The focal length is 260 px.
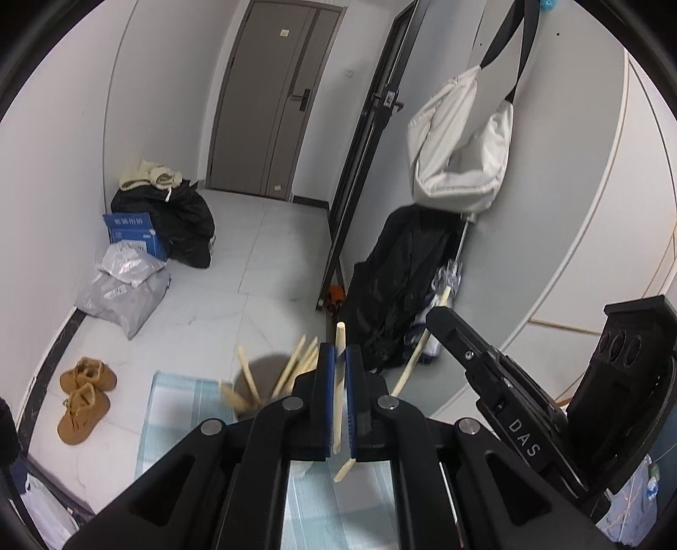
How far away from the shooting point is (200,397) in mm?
369

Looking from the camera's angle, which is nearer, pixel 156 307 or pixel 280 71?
pixel 156 307

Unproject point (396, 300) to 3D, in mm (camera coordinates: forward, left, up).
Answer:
(528, -120, -24)

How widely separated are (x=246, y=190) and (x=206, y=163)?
495mm

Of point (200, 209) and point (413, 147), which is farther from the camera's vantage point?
point (200, 209)

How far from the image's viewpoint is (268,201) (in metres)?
2.275

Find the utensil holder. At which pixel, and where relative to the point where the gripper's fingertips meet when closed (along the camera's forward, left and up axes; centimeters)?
(258,381), offset (14.9, 9.2, -7.3)

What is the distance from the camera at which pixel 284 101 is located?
1802 mm

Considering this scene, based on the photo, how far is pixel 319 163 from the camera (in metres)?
2.196

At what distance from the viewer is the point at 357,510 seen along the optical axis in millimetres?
285

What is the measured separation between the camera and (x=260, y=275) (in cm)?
137.6

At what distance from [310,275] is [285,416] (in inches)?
57.04

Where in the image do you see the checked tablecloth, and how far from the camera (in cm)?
[178,406], 33.9 cm

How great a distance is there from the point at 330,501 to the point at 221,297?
1056 millimetres

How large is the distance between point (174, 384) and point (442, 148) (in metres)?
0.624

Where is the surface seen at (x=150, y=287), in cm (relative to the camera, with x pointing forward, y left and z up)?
(91.4, 80.9, 0.7)

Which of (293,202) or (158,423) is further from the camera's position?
(293,202)

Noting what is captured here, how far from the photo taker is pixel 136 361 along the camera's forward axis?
735 millimetres

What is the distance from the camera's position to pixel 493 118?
13.94 inches
